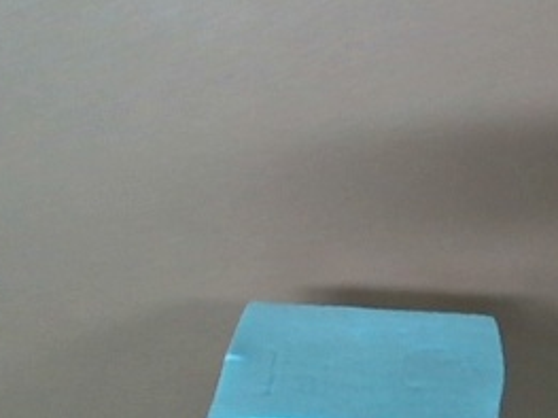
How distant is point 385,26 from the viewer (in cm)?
22.2

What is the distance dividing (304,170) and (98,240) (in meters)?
0.065

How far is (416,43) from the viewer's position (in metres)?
0.221

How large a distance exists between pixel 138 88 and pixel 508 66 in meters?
0.104

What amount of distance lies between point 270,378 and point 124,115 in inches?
4.20

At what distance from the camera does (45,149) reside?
249 millimetres

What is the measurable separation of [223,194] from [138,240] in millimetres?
29

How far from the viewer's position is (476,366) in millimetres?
172

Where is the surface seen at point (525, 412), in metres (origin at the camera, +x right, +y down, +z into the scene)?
(0.073, 0.060, 0.238)

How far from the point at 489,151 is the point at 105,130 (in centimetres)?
10.9

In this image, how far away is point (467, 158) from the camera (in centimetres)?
22.5

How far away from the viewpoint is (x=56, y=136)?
24.8 cm

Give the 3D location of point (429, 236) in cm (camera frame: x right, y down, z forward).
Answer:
(4.3, 0.8, 23.2)

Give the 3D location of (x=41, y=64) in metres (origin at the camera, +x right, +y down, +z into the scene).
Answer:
(-0.066, -0.041, 0.244)

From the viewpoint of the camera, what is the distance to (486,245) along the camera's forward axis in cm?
22.9

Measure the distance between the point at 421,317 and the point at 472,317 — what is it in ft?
0.043

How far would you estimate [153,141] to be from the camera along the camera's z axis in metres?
0.242

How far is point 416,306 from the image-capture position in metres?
0.237
